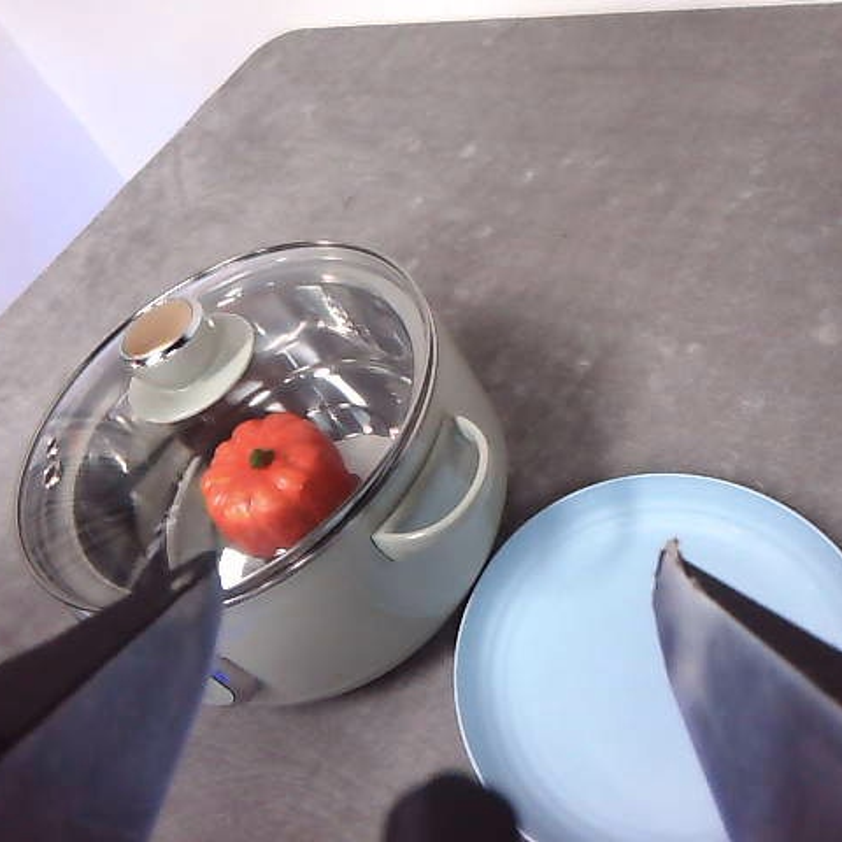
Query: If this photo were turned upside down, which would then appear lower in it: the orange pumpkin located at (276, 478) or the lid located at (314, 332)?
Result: the lid
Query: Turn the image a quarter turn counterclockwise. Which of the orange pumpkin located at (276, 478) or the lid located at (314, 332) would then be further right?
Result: the orange pumpkin
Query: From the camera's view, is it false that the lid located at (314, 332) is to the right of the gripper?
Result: yes
